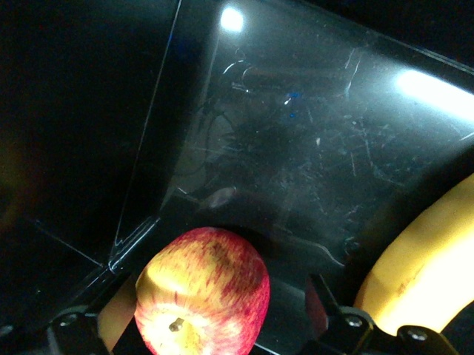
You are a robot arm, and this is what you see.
I want a half-size crop that includes the banana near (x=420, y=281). Which half do I discard, left or right?
left

If the robot's rightward approach in the camera view was meant to end in line with the banana, which error did it make, overshot or stopped short?
stopped short

